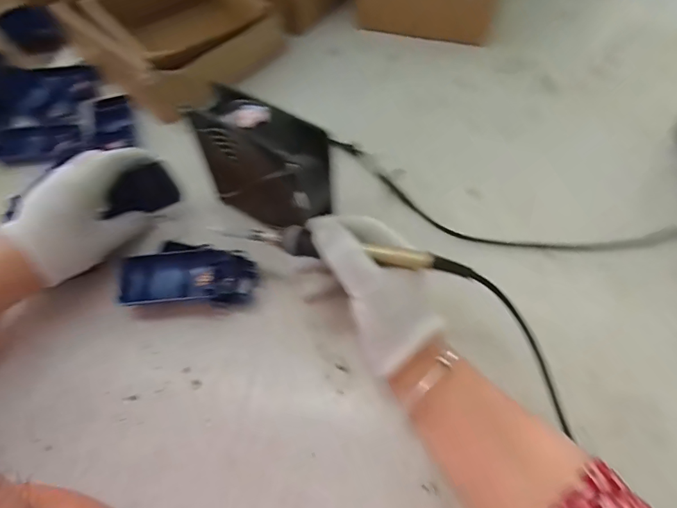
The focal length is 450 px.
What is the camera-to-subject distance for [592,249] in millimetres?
420

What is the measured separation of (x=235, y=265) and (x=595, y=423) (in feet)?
1.001

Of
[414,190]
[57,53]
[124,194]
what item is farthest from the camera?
[57,53]

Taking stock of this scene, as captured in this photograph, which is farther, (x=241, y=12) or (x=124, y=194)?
(x=241, y=12)

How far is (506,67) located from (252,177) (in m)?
0.371

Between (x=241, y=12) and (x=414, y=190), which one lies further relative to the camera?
(x=241, y=12)

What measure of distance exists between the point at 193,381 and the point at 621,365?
33.5 centimetres

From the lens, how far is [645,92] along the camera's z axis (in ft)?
1.746

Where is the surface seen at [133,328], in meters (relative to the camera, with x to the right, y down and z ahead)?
(-0.170, 0.062, 0.372)

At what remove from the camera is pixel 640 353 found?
0.354m

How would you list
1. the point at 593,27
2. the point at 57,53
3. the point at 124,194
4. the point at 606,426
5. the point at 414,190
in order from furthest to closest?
1. the point at 593,27
2. the point at 57,53
3. the point at 414,190
4. the point at 124,194
5. the point at 606,426

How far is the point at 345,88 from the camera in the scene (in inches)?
21.07

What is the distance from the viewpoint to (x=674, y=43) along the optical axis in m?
0.620

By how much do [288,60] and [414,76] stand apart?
155 millimetres

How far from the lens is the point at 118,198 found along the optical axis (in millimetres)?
408

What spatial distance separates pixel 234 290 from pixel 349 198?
0.129 metres

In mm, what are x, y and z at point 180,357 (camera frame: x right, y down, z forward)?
(-128, 84, 364)

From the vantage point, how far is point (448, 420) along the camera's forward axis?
1.034 feet

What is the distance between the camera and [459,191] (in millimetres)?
463

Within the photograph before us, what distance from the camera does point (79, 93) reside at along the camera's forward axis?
493mm

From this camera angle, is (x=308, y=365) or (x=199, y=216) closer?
(x=308, y=365)

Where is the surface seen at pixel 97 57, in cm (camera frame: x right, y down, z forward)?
(-28.4, -23.1, 52.9)

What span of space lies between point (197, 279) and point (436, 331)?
0.653 feet
